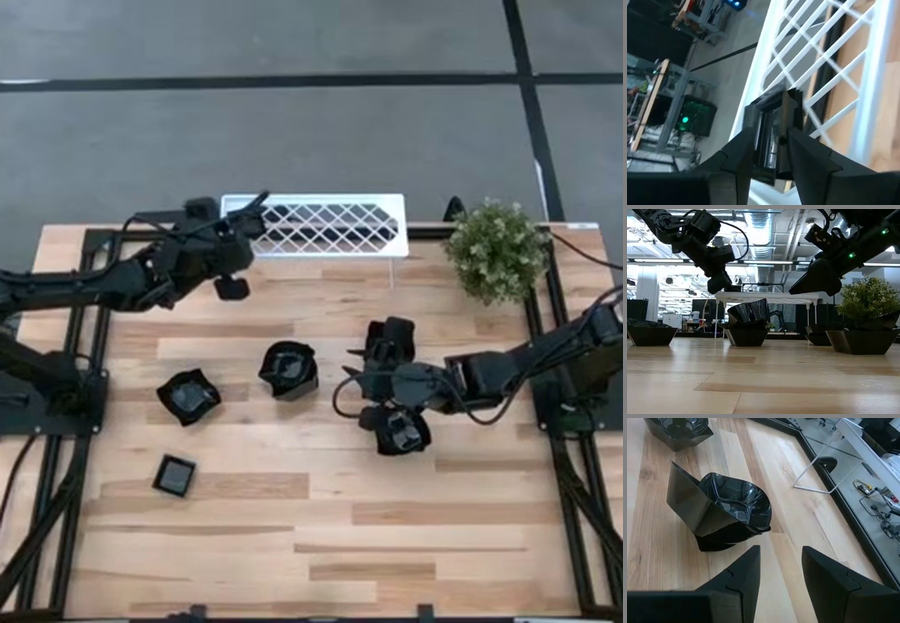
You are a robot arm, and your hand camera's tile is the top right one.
(1) Camera-to-spot at pixel (686, 151) range? In feet, please.
Solution: Roughly 9.8 feet.
(2) Please determine how far apart the spot at pixel (722, 36) and the spot at pixel (686, 151) are. In feet, please.
Solution: Roughly 7.0 feet.
(3) Range to the spot at pixel (722, 36)? In feet, please.
Solution: Roughly 10.9 feet.
(4) What's the depth of the spot at pixel (644, 46) in this frame? In feet, please.
Solution: Roughly 11.6 feet.
(5) What's the length of the vector from the spot at pixel (644, 46) to the spot at pixel (704, 36)? In feet, please.
Solution: Roughly 4.0 feet.
